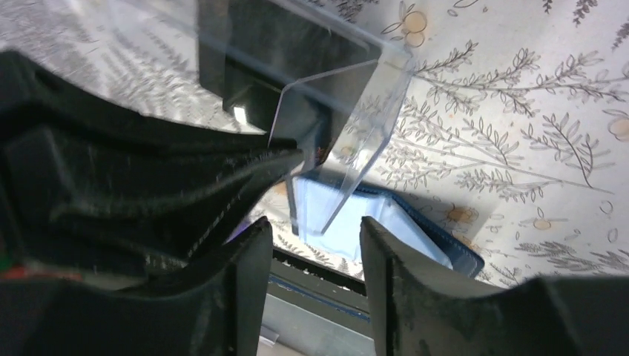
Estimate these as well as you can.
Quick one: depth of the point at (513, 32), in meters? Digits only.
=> 0.135
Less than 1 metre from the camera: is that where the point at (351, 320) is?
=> Yep.
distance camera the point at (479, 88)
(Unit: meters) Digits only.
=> 0.158
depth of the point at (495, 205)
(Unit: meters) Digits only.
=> 0.205
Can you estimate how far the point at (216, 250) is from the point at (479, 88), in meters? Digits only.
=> 0.143
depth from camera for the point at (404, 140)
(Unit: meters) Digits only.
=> 0.198
